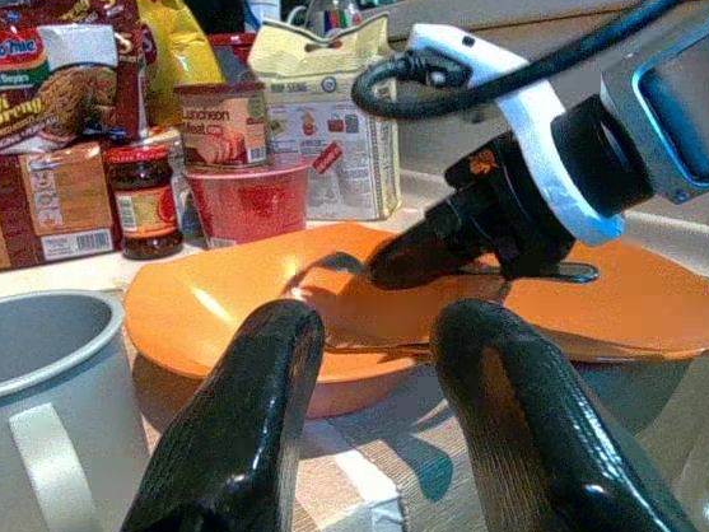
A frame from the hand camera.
Operator: Of point (245, 428) and point (119, 231), which has the smaller depth?
Robot: Point (245, 428)
Operator: Of point (432, 462) and point (56, 457), which has the smaller depth?
Robot: Point (56, 457)
Operator: Of point (418, 505) and point (203, 144), which has the smaller depth?
Robot: Point (418, 505)
Operator: How far does the camera sit from point (648, 69)? A rough figure will do.
Robot: 17 centimetres
Operator: distance point (418, 505) and point (245, 428)
A rough figure will do.
Robot: 19 centimetres
Operator: Using depth, how far is point (203, 144) from point (432, 462)? A rough figure will do.
Robot: 40 centimetres
Operator: Tell me how far it is between point (119, 231) and point (648, 69). A rough figure will do.
Robot: 50 centimetres
